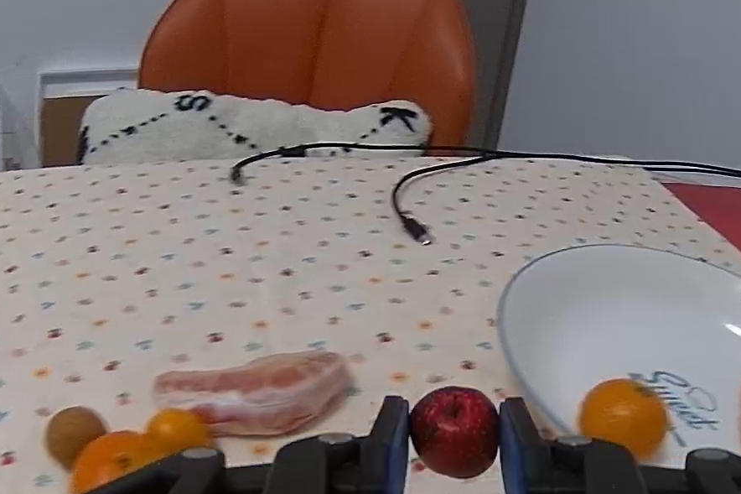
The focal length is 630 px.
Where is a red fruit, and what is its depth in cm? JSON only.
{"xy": [453, 424], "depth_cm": 13.8}
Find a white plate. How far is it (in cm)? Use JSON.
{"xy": [588, 314], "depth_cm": 34.2}
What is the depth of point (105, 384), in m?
0.249
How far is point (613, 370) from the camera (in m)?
0.318
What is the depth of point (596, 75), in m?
1.452
